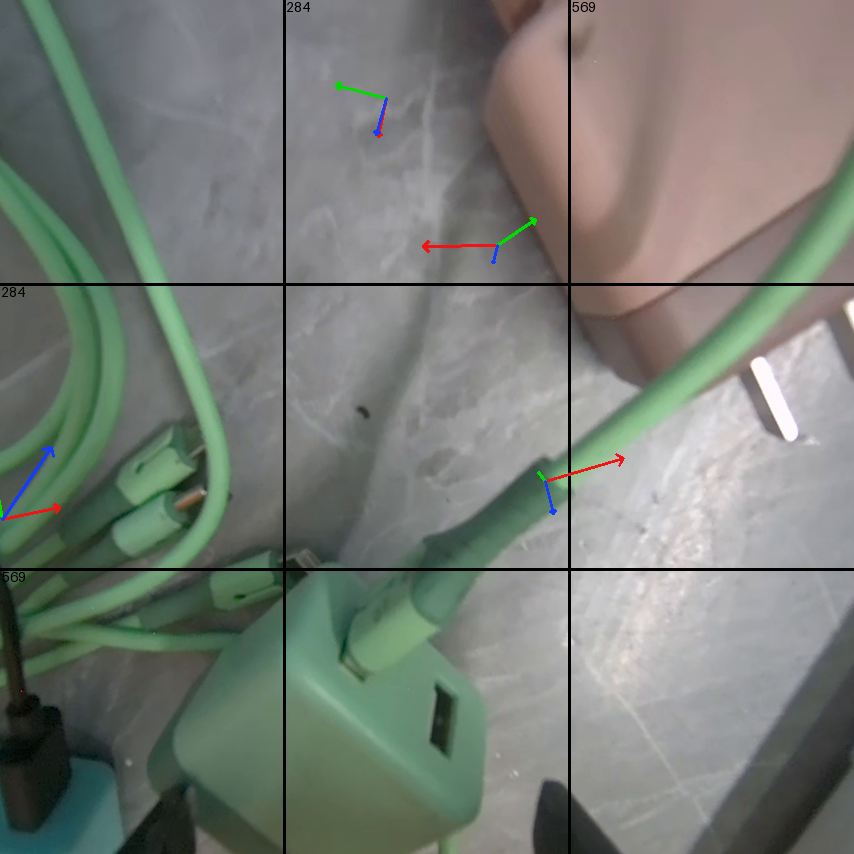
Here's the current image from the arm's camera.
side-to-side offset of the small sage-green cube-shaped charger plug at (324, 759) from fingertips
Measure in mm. left 6
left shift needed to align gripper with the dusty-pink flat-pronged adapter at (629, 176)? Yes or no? No
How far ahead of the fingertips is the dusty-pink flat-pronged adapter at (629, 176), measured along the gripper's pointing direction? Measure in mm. 11
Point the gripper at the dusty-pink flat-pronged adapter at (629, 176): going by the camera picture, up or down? up
